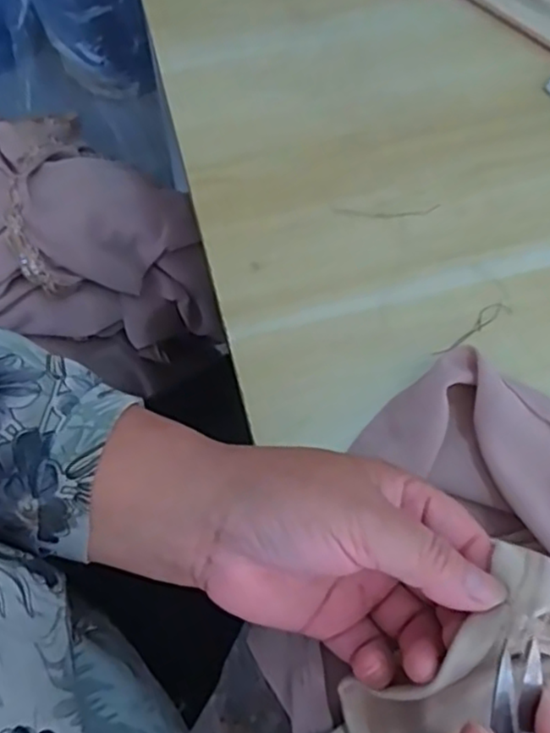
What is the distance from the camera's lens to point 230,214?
1.371ft

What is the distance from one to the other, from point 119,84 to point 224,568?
126.9 cm

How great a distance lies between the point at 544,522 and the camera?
32.1cm

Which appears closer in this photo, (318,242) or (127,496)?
(127,496)

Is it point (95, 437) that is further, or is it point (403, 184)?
point (403, 184)

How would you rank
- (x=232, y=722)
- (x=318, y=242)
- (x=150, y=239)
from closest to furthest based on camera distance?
(x=318, y=242) → (x=150, y=239) → (x=232, y=722)

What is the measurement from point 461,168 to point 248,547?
29.8 centimetres

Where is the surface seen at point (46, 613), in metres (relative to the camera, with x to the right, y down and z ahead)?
(-0.091, 0.097, 0.273)

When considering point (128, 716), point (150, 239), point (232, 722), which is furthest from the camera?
point (232, 722)

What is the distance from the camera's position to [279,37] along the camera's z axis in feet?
1.526

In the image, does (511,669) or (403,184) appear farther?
(403,184)

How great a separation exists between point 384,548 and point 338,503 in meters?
0.022

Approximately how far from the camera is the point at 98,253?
54.6 centimetres

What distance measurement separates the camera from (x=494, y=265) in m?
0.404

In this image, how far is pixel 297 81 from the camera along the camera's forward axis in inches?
17.69

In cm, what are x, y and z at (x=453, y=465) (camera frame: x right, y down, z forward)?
(8.9, 4.9, 34.5)

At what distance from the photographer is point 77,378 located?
0.299 m

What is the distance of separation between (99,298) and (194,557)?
0.350 m

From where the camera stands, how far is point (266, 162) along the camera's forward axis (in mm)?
428

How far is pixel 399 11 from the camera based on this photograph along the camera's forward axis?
48.8 cm

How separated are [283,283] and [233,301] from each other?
0.106ft

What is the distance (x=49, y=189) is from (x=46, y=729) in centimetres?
42.4

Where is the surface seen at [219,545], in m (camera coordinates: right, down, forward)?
(-0.021, 0.066, 0.257)
